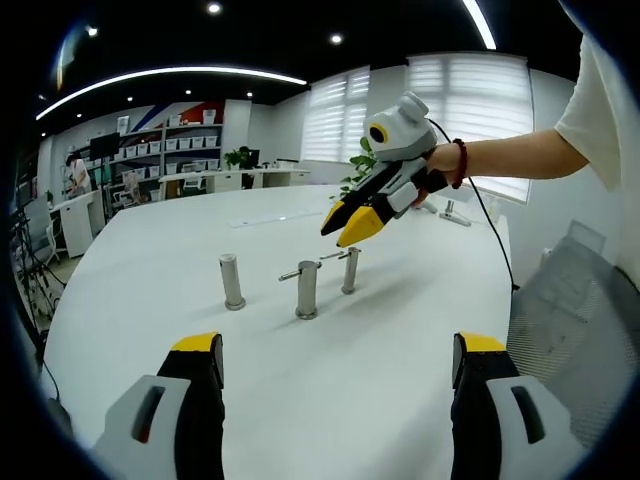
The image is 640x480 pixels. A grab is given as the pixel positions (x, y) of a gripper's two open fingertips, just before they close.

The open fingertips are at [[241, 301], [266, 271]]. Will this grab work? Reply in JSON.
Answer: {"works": false, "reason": "misses"}

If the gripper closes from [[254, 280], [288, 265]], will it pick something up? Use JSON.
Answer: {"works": false, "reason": "misses"}

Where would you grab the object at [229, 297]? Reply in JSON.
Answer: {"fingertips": [[216, 276], [249, 284]]}

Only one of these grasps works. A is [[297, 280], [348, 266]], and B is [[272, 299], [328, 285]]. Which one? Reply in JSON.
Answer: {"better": "B", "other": "slips"}

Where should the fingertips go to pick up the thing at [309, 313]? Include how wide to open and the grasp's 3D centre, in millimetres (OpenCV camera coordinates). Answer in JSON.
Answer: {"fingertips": [[275, 284], [334, 299]], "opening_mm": 68, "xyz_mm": [-33, 51, 218]}

